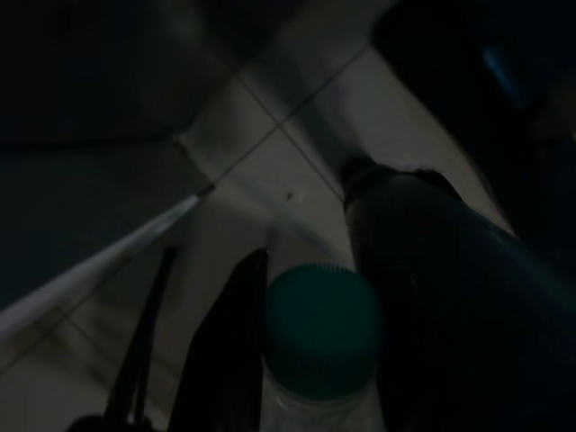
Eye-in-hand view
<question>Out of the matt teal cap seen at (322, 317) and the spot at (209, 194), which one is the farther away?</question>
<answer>spot at (209, 194)</answer>
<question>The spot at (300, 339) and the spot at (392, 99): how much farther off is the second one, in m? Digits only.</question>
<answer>0.517</answer>
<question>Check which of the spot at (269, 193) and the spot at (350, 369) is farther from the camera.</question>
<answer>spot at (269, 193)</answer>
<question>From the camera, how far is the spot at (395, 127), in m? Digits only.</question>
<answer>0.605</answer>
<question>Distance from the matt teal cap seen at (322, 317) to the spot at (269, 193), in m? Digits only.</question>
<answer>0.574</answer>
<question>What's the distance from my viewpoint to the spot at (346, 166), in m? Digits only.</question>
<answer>0.630</answer>
